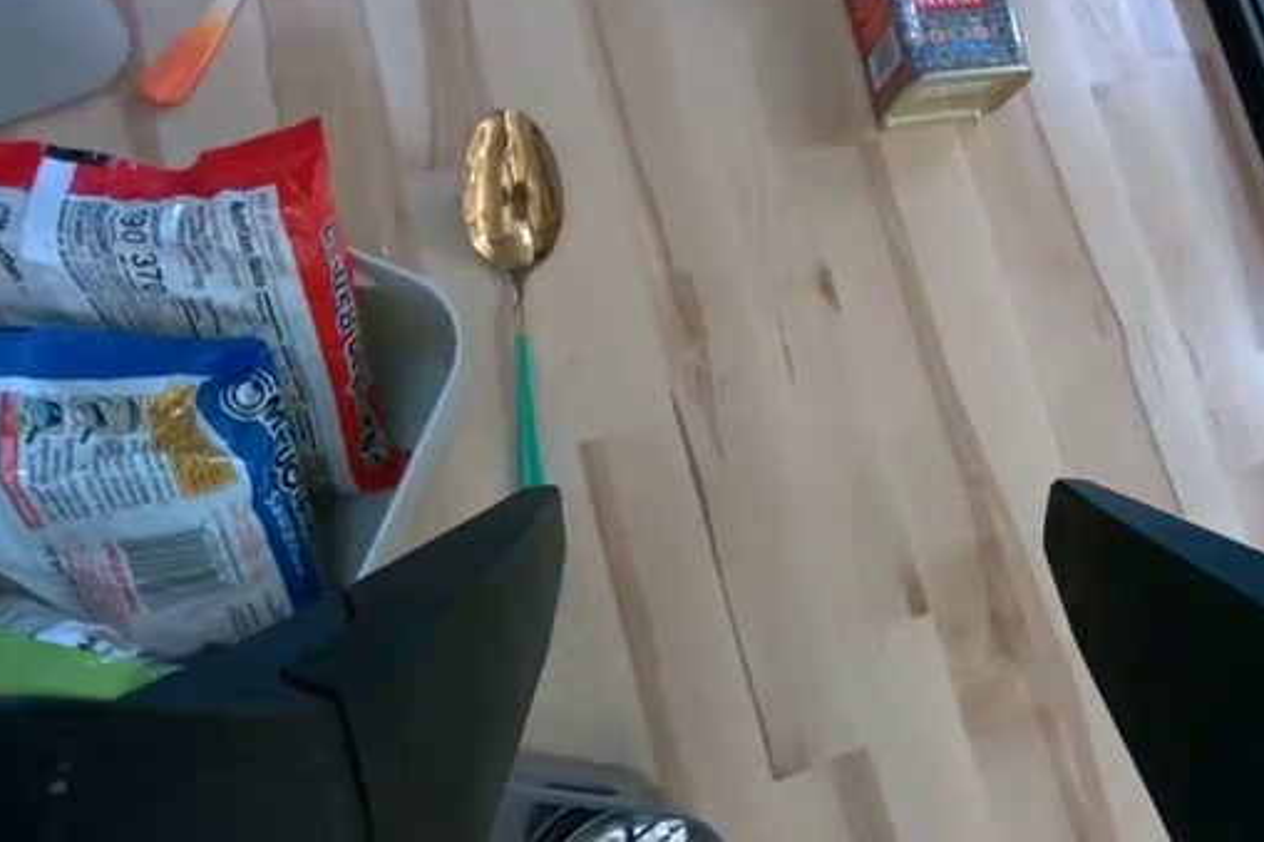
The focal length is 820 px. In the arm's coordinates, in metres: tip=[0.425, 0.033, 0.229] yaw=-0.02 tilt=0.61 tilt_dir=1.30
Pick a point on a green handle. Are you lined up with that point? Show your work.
Green handle: pixel (525, 413)
Going straight down, the gripper lands at: (676, 559)
Offset right in the image: about -0.064 m
Offset up in the image: about 0.058 m
Image right, in the arm's axes = (cos(yaw), sin(yaw)) = (cos(-0.02), sin(-0.02)) = (1.000, -0.020)
Image up, in the arm's axes = (-sin(yaw), cos(yaw)) = (0.020, 1.000)
Move = offset right * image right + offset up * image up = -0.064 * (1.000, -0.020) + 0.058 * (0.020, 1.000) = (-0.063, 0.059) m
New position = tip + move = (0.425, 0.033) + (-0.063, 0.059) = (0.362, 0.092) m
Length of the move = sqrt((-0.063)^2 + 0.059^2) = 0.086 m
Lined up (within 0.02 m)? 0.086 >= 0.02, so no
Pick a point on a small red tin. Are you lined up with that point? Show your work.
Small red tin: pixel (932, 31)
Going straight down, the gripper lands at: (676, 559)
Offset right in the image: about 0.104 m
Offset up in the image: about 0.230 m
Image right, in the arm's axes = (cos(yaw), sin(yaw)) = (cos(-0.02), sin(-0.02)) = (1.000, -0.020)
Image up, in the arm's axes = (-sin(yaw), cos(yaw)) = (0.020, 1.000)
Move = offset right * image right + offset up * image up = 0.104 * (1.000, -0.020) + 0.230 * (0.020, 1.000) = (0.109, 0.228) m
New position = tip + move = (0.425, 0.033) + (0.109, 0.228) = (0.534, 0.261) m
Length of the move = sqrt(0.109^2 + 0.228^2) = 0.253 m
Lined up (within 0.02 m)? 0.253 >= 0.02, so no
